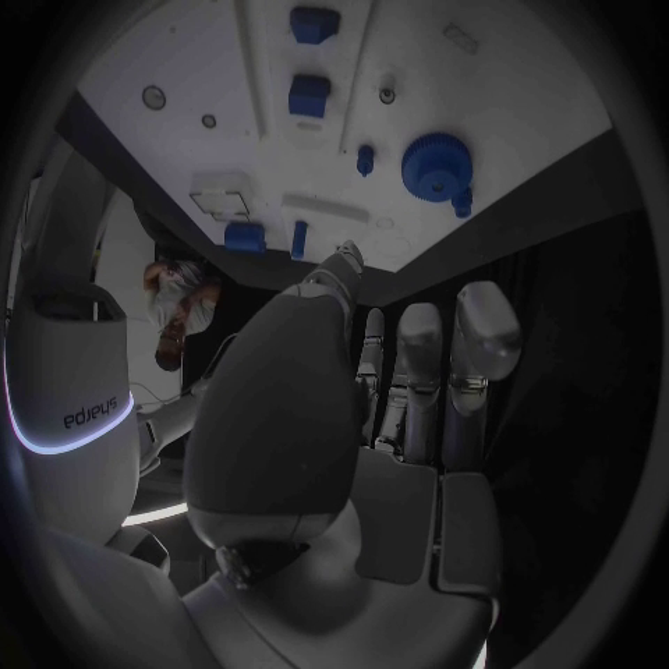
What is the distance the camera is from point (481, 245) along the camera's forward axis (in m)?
0.206

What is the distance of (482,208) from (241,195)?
253 millimetres

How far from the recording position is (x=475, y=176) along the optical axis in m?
0.115

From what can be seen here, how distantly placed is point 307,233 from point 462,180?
19.2cm

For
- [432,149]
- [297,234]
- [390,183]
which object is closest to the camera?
[432,149]

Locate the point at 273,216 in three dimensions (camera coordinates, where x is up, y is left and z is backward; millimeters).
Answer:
(134, 89, -239)

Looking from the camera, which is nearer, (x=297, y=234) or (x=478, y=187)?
(x=478, y=187)

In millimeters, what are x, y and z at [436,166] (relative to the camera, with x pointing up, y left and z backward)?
(99, -73, -106)

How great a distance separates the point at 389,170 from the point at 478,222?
120 mm

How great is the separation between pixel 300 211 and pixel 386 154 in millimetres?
111

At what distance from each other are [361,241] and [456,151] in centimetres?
18.1

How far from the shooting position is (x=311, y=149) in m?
0.128

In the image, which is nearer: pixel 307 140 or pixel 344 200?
pixel 307 140

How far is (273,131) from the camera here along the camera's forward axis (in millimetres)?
115

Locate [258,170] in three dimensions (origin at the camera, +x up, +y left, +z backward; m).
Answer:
(0.136, 0.081, -0.157)

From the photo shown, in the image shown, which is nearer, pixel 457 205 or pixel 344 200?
pixel 457 205

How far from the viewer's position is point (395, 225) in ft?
0.696

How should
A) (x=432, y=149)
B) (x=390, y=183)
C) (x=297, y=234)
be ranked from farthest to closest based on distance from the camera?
(x=297, y=234) → (x=390, y=183) → (x=432, y=149)

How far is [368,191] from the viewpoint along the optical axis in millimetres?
170

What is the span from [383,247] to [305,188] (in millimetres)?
136

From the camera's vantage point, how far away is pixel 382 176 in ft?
0.488

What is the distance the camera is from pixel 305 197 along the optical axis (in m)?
0.195

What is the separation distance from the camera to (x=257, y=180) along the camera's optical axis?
0.171m
